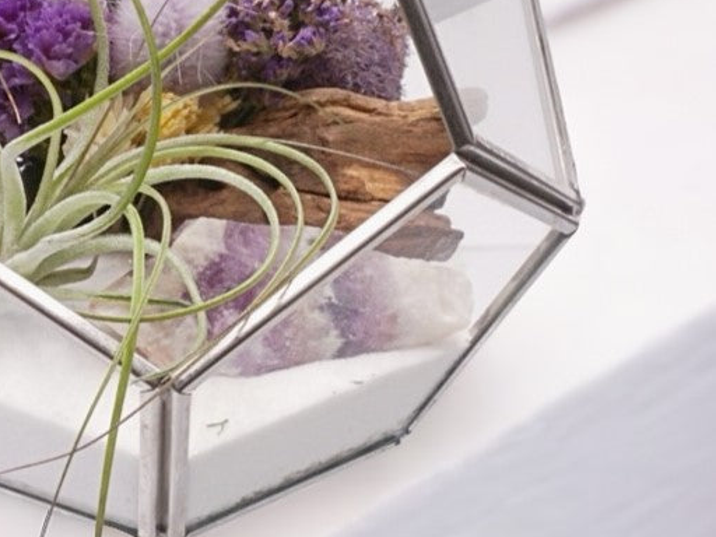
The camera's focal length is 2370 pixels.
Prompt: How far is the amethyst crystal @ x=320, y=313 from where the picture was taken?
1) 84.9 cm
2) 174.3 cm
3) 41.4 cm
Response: 3

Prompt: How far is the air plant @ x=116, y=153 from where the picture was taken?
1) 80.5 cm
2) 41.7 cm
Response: 2

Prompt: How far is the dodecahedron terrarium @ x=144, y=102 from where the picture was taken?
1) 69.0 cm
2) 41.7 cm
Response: 2

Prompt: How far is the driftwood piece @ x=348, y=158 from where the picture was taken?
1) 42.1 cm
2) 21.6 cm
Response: 1

